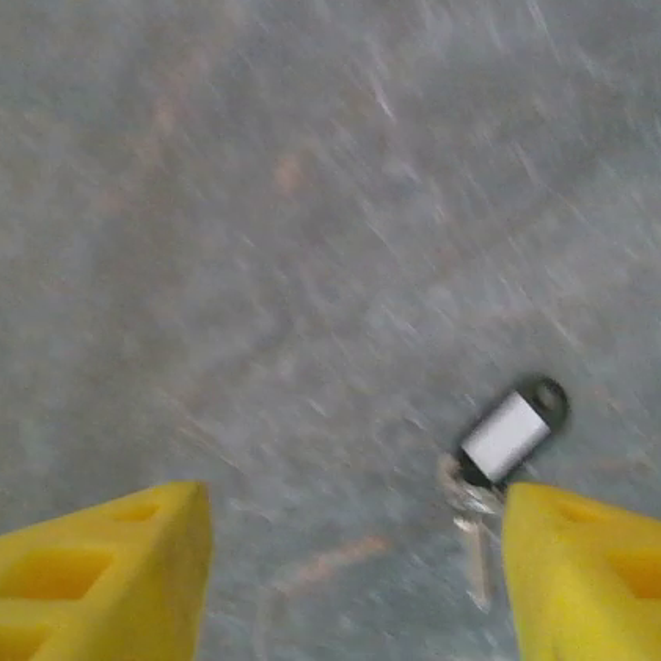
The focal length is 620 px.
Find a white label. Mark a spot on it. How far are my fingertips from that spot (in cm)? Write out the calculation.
Where the fingertips would meet: at (358, 509), depth ≈ 9.3 cm
White label: at (512, 432), depth ≈ 21.0 cm
Ahead = object depth - fingertip depth = 21.0 - 9.3 = 11.7 cm
Right of the fingertips ≈ 5.3 cm
Down from the fingertips ≈ 1.7 cm
Total distance = √(ahead² + right² + down²) = √(11.7² + 5.3² + 1.7²) = 13.0 cm
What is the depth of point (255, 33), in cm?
31.0
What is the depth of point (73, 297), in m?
0.42
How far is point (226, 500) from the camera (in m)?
0.31
